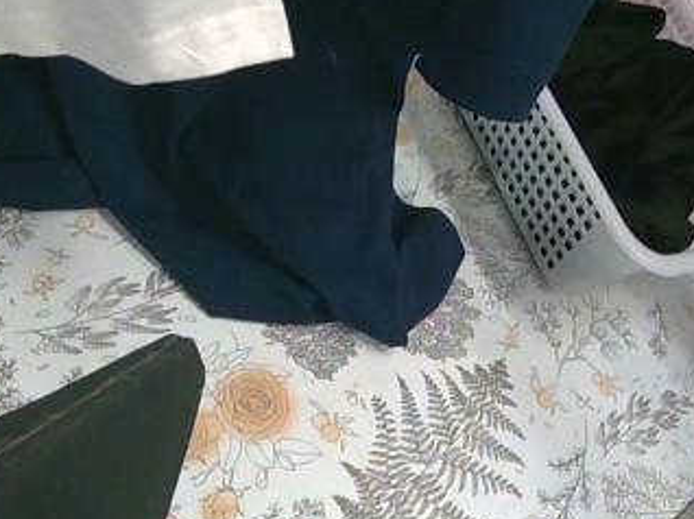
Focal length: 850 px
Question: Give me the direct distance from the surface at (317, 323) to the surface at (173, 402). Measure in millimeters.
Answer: Approximately 341 mm.

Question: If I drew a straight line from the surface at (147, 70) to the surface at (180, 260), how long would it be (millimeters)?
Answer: Approximately 173 mm.

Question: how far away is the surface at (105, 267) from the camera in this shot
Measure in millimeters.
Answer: Approximately 449 mm.

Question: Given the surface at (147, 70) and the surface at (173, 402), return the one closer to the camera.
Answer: The surface at (173, 402).

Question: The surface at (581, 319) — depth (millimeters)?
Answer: Approximately 591 mm.

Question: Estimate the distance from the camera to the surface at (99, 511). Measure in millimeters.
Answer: Approximately 115 mm.

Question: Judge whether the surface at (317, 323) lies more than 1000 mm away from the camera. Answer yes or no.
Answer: No.

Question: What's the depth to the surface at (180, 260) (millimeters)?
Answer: Approximately 460 mm.

